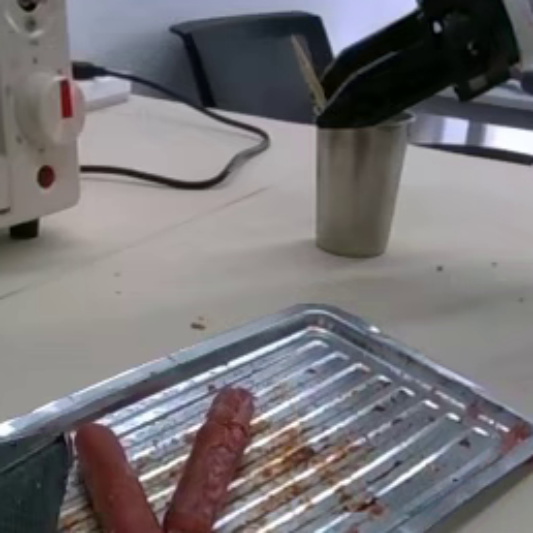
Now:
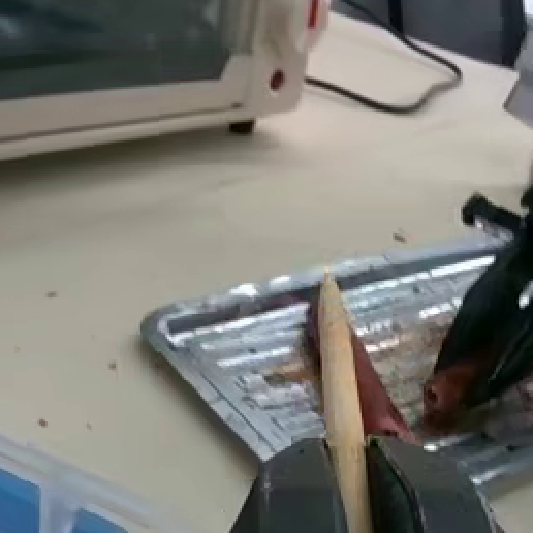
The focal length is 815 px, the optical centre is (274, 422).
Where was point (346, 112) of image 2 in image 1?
[143, 196]
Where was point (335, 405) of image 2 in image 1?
moved
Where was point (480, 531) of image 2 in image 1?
on the gripper
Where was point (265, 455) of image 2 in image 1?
out of view
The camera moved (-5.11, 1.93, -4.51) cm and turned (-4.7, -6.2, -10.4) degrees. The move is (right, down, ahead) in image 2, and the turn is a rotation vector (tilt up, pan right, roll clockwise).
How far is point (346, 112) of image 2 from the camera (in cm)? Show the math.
In image 1: (143, 196)
Lens distortion: small
With the camera's turn undone = (143, 196) rotated by (4.7, 6.2, 10.4) degrees = (279, 112)
Parallax in x = 279 − 346 = -67 px
Pixels from centre = 279 − 274 = 5 px
Depth = (focal length × move right − pixels from centre × move ahead) ÷ parallax = (815 × (-5.11) − 5 × (-4.51)) ÷ (-67) = (-4164.65 − (-22.55)) ÷ (-67) = -4142.1 ÷ (-67) = 61.8 cm
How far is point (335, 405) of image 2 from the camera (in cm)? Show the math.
In image 1: it moved, so can't triangulate
Estimated depth ≈ 10.9 cm
